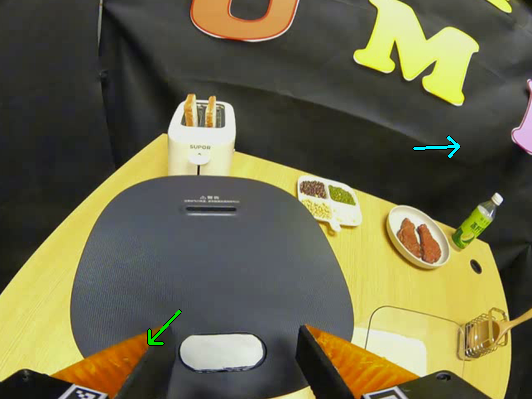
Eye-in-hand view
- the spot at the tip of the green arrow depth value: 11.0 cm.
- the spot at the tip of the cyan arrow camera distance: 59.6 cm.
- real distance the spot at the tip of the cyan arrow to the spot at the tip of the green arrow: 82.8 cm.
